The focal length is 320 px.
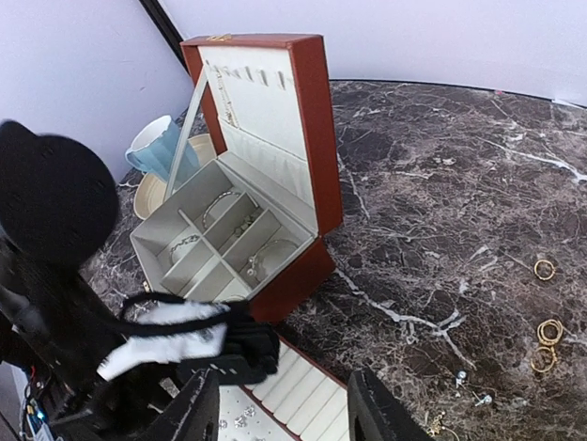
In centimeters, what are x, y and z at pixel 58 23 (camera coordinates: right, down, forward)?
(-51.2, -43.4, 48.3)

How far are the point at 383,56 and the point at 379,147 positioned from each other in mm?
206

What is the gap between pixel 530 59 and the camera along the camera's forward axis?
13.70 inches

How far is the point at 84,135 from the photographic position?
617 mm

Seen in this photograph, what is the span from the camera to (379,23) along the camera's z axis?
17.69 inches

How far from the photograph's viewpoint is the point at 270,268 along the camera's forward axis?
358 millimetres

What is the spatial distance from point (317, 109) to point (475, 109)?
12.20 inches

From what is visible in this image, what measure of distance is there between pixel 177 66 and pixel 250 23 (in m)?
0.29

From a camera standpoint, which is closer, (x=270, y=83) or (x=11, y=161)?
(x=11, y=161)

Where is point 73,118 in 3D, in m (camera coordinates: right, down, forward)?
(-0.493, -0.232, 0.583)

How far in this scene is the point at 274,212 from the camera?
0.36 metres

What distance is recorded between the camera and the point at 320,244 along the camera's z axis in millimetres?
302

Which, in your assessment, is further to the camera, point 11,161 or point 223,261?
point 223,261

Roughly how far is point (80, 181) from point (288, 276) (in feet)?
0.70

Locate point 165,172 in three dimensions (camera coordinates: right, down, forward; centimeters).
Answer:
(-20.3, -7.7, 48.3)

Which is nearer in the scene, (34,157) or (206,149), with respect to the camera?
(34,157)

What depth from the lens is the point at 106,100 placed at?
0.64 meters

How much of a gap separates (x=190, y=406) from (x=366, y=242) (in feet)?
0.95

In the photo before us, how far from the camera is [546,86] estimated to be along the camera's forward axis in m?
0.36

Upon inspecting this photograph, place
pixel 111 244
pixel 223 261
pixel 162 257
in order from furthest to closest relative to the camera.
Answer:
1. pixel 111 244
2. pixel 162 257
3. pixel 223 261

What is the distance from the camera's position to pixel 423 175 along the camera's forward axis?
0.36m

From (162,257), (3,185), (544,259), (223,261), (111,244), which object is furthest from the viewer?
(111,244)

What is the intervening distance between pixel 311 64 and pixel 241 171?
216 mm
